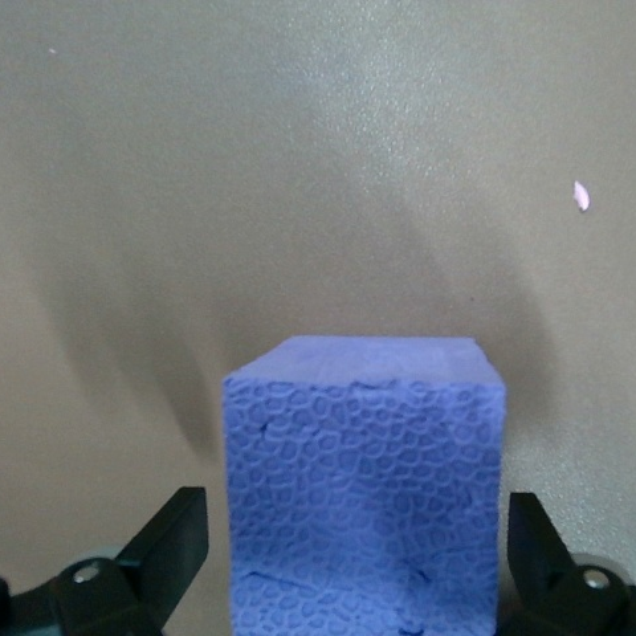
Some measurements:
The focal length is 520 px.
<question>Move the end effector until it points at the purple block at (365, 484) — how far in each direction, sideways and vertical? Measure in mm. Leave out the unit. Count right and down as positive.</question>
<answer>(5, -33)</answer>
